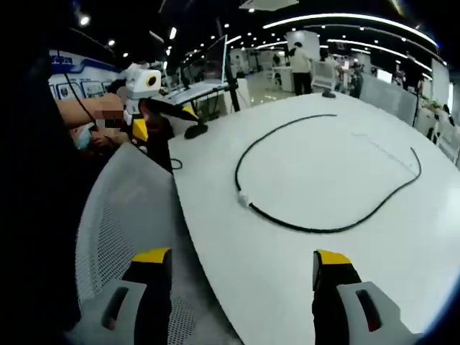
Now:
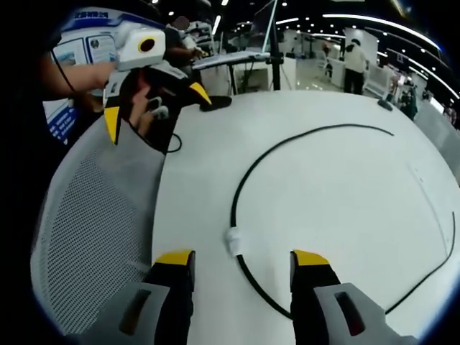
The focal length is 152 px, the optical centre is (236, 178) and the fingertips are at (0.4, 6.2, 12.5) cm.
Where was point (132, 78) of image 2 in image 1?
[139, 106]
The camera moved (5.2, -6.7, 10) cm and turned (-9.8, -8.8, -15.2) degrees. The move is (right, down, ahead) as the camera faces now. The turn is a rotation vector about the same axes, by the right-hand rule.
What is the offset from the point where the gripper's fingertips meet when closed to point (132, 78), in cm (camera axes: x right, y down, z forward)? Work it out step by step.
In image 1: (139, 106)
Lens distortion: too large to triangulate
Depth ~ 15.3 cm
Right of the camera ~ -15.8 cm
Down from the camera ~ -15.2 cm
Offset = (right, down, depth) - fingertips = (-15.8, -15.2, 15.3) - (0.4, 6.2, 12.5) = (-16.2, -21.4, 2.8) cm
Would closing now pinch that exact spot? no
